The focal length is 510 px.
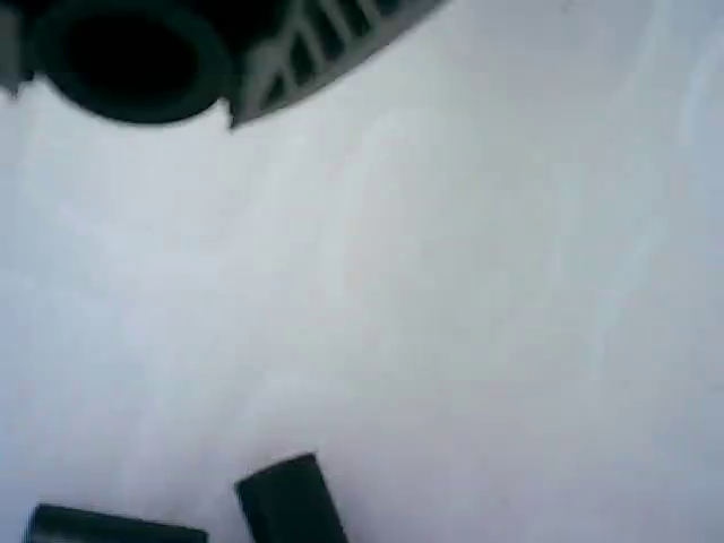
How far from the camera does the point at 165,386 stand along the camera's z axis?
0.266 metres

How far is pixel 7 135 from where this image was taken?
252mm

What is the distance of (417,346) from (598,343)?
0.094 meters

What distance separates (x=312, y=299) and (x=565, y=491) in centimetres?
17.0

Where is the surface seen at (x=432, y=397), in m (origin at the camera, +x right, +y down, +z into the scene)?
(0.031, 0.066, 0.268)

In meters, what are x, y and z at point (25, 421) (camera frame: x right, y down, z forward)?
(-0.183, 0.078, 0.267)

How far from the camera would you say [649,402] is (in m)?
0.270

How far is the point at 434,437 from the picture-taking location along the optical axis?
0.888 feet

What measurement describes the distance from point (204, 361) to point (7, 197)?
5.01 inches

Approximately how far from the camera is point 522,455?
272 millimetres

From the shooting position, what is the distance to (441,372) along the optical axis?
0.267 metres

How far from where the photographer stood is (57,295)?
261 millimetres

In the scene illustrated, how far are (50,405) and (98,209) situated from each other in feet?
0.348

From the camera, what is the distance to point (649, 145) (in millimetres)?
255

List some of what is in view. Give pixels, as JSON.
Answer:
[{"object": "black sleeve", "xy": [119, 51]}]
